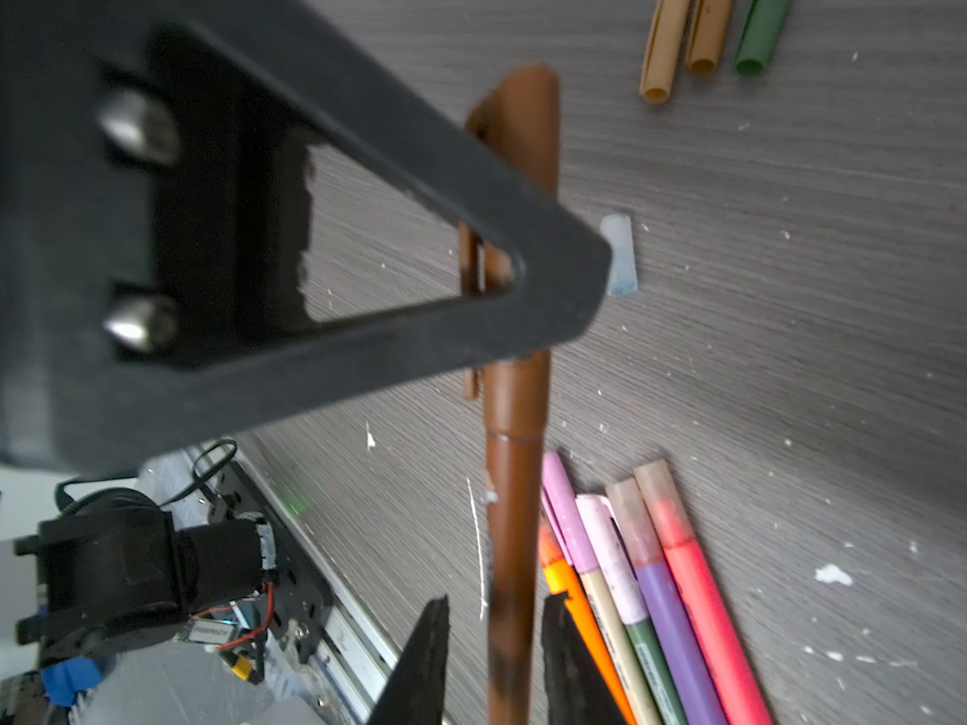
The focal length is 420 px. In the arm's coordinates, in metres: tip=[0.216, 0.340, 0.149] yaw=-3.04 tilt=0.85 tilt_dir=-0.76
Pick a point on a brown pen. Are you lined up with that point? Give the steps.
Brown pen: at (513, 123)
Spot straight below the gripper: (653, 528)
Gap right in the image ≈ 0.028 m, ignoring height (the point only appears left of the landing spot because of the viewpoint)
Gap up in the image ≈ 0.083 m
Image right, in the arm's axes = (cos(yaw), sin(yaw)) = (cos(-3.04), sin(-3.04)) = (-0.995, -0.101)
Image up, in the arm's axes = (-sin(yaw), cos(yaw)) = (0.101, -0.995)
Move = gap right × image right + gap up × image up = 0.028 × (-0.995, -0.101) + 0.083 × (0.101, -0.995) = (-0.019, -0.085) m
Goal = tip + move = (0.216, 0.340) + (-0.019, -0.085) = (0.197, 0.255) m
Length of the move = √((-0.019)² + (-0.085)²) = 0.087 m
Lined up (within 0.02 m)? 0.087 ≥ 0.02, so no
